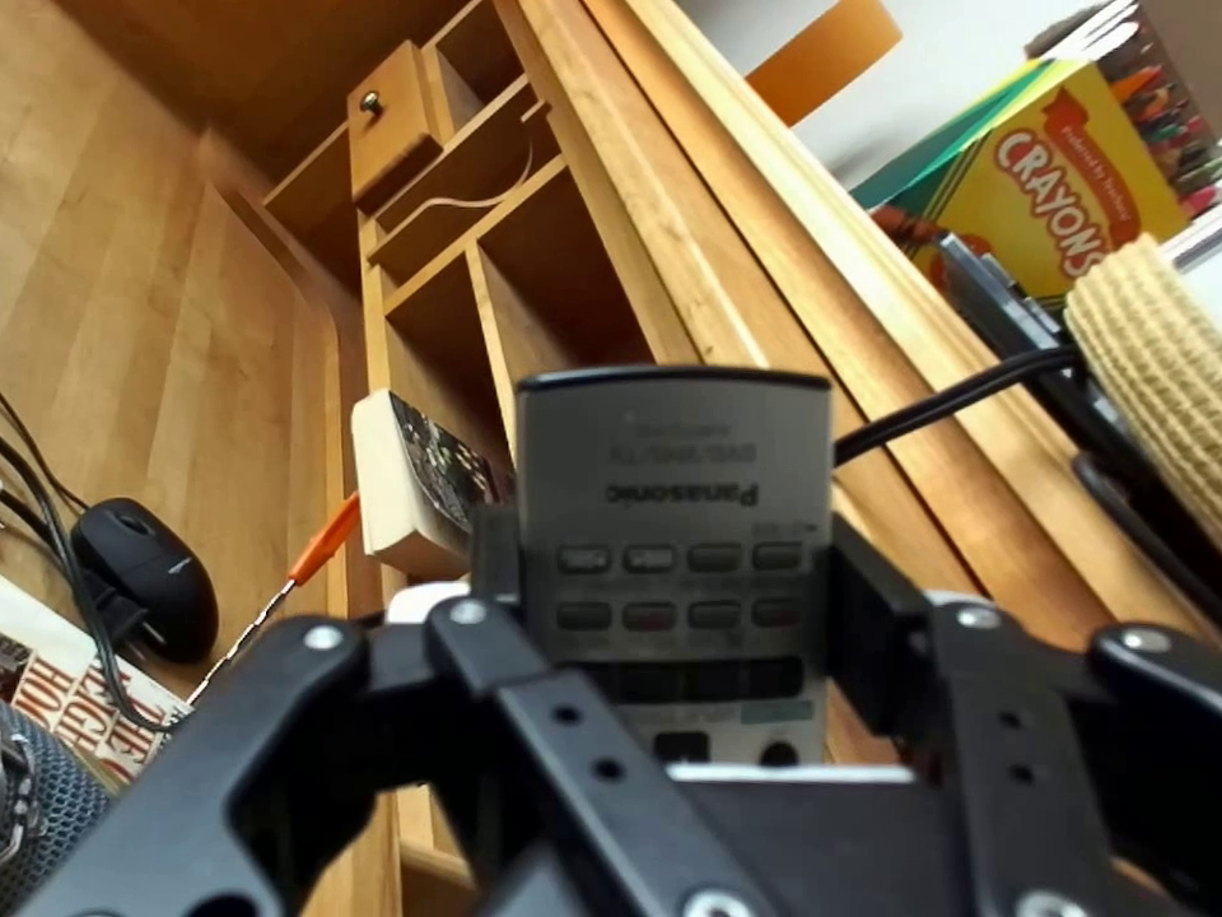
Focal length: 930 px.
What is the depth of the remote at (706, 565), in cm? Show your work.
Actual span ≈ 4.7 cm
Edges: (522, 563), (824, 567)
Span in the image = sqrt((824 - 522)^2 + (567 - 563)^2) = 302 px
Depth = focal length * actual span / span in the image = 930 * 4.7 / 302 = 14.5 cm
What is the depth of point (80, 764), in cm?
37.3
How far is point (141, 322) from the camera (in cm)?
70.0
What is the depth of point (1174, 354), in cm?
20.2
